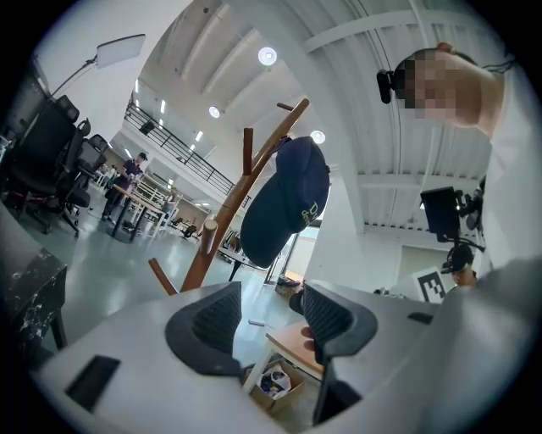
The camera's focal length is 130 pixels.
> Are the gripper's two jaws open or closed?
Open
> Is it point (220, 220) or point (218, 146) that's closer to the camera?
point (220, 220)
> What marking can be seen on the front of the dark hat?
It has a small yellowish emblem or lettering on it.
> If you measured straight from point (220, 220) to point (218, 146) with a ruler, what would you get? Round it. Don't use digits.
six hundred seventy centimetres
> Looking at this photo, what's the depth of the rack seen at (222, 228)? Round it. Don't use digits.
twenty-three centimetres
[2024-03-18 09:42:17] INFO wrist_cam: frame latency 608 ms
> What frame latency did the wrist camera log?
The wrist camera logged a frame latency of 608 ms.
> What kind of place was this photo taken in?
A large indoor workshop or office
